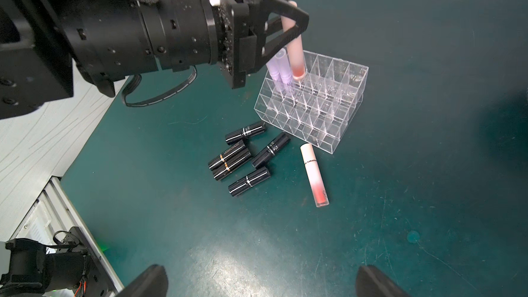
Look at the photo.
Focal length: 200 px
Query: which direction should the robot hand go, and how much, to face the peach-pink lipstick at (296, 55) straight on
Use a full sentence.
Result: To line the gripper up with the peach-pink lipstick at (296, 55), it should move 46 mm right and 89 mm up.
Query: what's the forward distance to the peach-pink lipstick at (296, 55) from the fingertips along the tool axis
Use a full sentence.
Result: The peach-pink lipstick at (296, 55) lies ahead of the gripper tips, along the gripper axis, by 220 mm.
